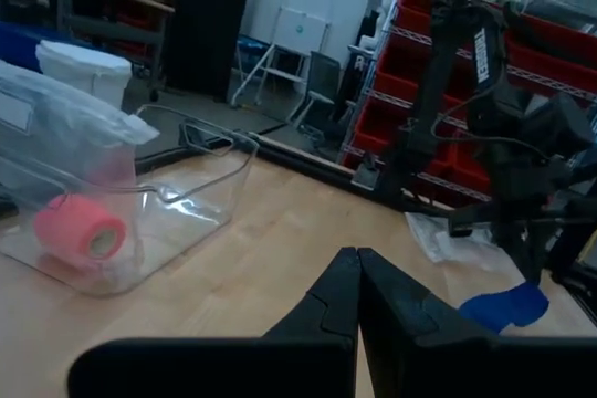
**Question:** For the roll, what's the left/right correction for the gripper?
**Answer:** Left: 211 millimetres.

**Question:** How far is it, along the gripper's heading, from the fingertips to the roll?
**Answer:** About 168 millimetres.

